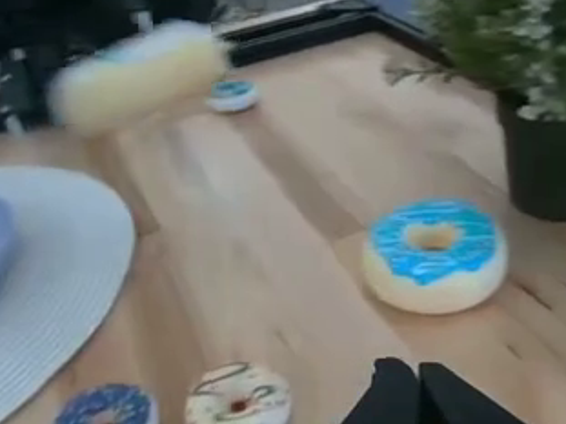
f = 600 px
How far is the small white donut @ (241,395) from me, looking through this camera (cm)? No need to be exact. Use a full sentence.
The camera sees the small white donut @ (241,395) at a depth of 27 cm.

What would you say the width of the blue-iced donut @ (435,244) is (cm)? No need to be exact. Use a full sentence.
Measured across, the blue-iced donut @ (435,244) comes to 8 cm.

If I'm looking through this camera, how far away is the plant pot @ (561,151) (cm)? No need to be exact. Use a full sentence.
In this image, the depth of the plant pot @ (561,151) is roughly 34 cm.

